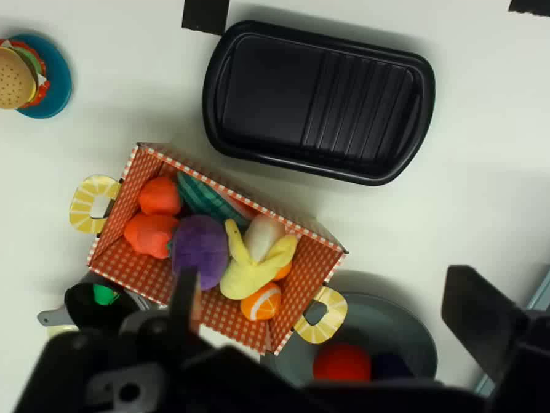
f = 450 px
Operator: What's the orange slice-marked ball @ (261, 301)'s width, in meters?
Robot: About 0.055 m, judging by the image.
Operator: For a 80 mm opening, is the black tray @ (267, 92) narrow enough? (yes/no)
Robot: No
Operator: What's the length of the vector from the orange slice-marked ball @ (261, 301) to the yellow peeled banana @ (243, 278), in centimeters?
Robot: Approximately 5.3 cm.
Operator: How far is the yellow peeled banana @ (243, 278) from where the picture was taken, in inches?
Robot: 21.0 in.
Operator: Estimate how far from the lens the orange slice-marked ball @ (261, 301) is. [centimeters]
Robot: That's 56.7 cm.
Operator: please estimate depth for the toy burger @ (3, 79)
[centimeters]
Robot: It's 50.5 cm away.
